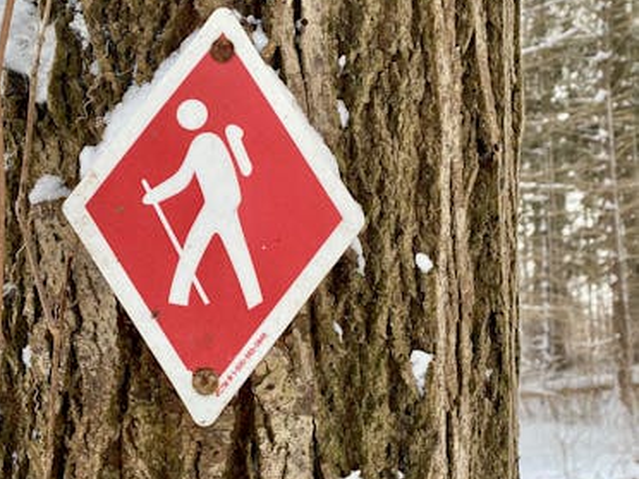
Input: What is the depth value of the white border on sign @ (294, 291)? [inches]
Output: 20.6 in
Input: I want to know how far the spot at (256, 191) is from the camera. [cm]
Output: 52.9 cm
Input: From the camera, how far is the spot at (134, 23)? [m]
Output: 0.541 m
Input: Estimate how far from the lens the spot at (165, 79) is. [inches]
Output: 20.8 in
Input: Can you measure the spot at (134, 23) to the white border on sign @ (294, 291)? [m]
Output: 0.137 m
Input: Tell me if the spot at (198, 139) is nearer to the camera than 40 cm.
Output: no
